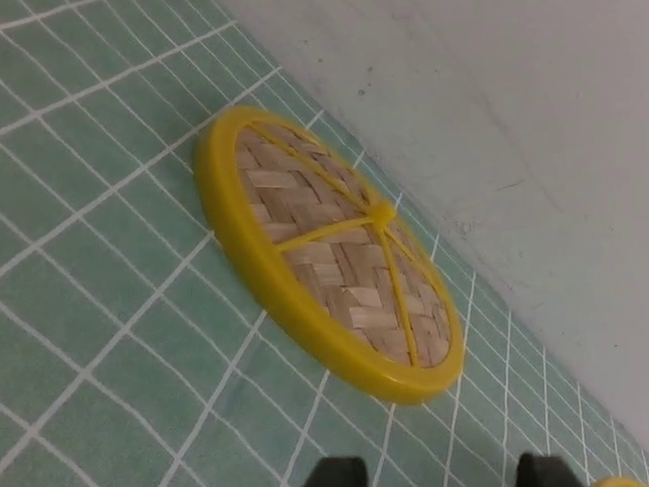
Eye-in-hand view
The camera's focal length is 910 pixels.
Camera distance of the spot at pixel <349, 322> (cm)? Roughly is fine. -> ~53 cm
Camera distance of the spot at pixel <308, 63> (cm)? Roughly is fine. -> ~81 cm
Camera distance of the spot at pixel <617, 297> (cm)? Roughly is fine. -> ~83 cm
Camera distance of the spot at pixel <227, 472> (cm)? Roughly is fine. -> ~40 cm
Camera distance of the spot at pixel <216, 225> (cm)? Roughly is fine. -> ~52 cm
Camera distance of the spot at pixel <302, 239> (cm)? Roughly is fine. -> ~54 cm
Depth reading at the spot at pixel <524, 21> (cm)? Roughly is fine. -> ~75 cm
